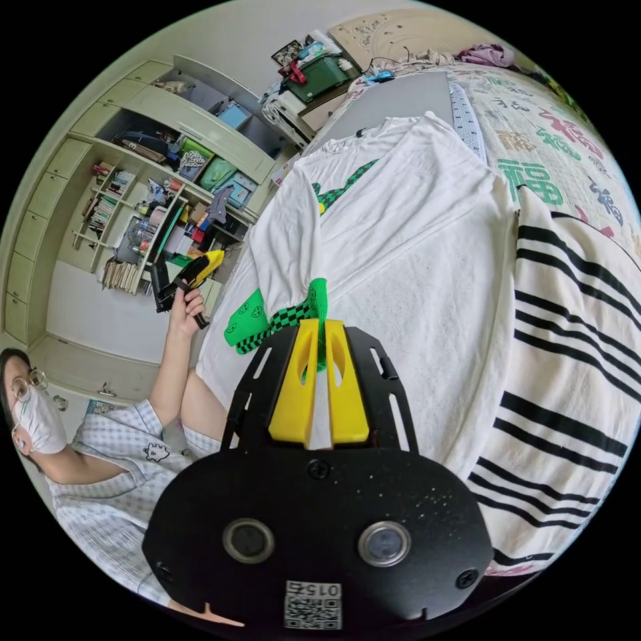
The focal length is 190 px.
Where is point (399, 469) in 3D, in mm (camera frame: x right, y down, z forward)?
(23, 43, 43)

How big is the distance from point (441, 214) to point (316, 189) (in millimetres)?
307

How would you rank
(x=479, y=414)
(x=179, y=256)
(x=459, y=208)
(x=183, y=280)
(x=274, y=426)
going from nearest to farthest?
(x=274, y=426)
(x=479, y=414)
(x=459, y=208)
(x=183, y=280)
(x=179, y=256)

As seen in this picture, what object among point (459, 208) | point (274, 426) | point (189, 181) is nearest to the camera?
point (274, 426)

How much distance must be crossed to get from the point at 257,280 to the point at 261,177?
95.39 inches

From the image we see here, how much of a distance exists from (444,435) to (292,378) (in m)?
0.156

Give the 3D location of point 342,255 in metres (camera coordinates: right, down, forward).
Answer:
(0.032, -0.102, 0.263)

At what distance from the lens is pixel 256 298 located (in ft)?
1.137

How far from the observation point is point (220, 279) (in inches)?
86.22

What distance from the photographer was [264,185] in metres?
1.957

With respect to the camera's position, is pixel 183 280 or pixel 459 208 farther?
pixel 183 280

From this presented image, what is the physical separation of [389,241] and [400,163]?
0.605ft

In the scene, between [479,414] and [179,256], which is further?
[179,256]

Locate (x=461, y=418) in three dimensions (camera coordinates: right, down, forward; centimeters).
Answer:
(12.5, 8.3, 12.8)

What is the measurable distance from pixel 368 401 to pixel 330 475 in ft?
0.109

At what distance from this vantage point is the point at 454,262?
17.2cm

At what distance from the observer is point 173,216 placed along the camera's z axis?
1.497m

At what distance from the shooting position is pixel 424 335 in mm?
175

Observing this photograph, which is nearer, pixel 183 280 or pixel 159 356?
pixel 183 280

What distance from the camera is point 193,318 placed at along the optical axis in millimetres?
370

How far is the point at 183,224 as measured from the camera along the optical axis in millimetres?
1756

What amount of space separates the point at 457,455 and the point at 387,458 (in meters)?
0.145

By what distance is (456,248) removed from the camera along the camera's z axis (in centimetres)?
17.3
